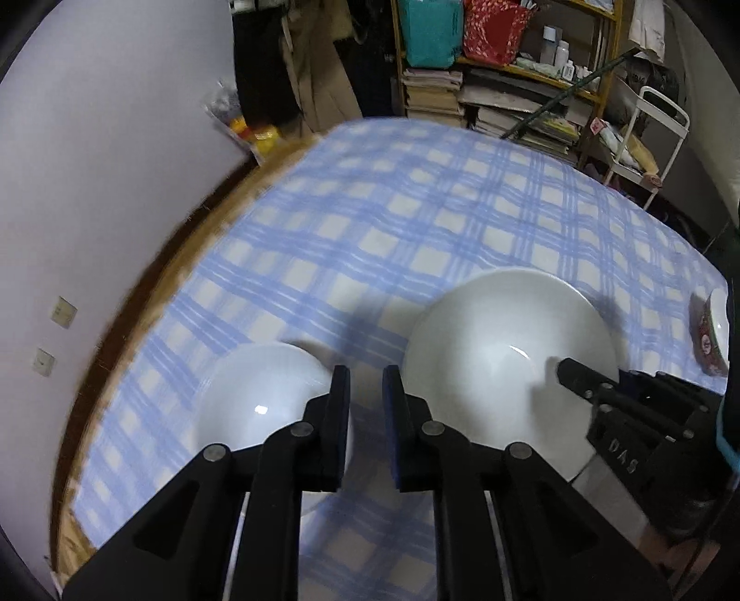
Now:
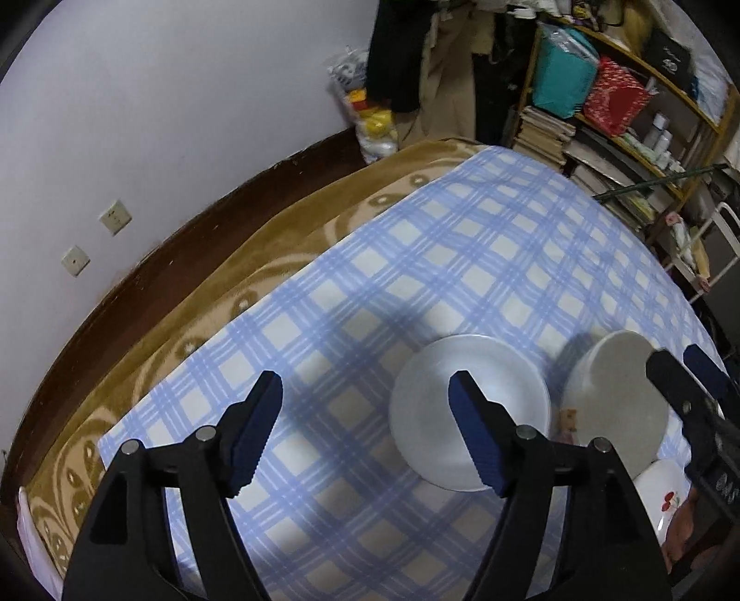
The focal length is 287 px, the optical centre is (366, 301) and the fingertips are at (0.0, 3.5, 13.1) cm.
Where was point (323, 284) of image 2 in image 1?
[173, 327]
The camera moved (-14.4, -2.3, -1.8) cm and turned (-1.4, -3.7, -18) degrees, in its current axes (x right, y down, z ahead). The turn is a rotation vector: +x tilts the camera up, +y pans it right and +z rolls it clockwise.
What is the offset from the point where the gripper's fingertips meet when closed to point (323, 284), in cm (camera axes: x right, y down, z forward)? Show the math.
Match in image 1: (173, 327)
Lens distortion: too large to triangulate
Estimated depth ≈ 28.7 cm
Right of the camera = (x − centre x) × depth / focal length = (323 − 366) × 28.7 / 287 = -4.3 cm
Down from the camera = (y − centre y) × depth / focal length = (284 − 301) × 28.7 / 287 = -1.7 cm
From the fingertips = (right, down, depth) − fingertips = (-4.3, -1.7, 28.7) − (0.0, 3.5, 13.1) = (-4.3, -5.2, 15.6) cm
Between the fingers? no
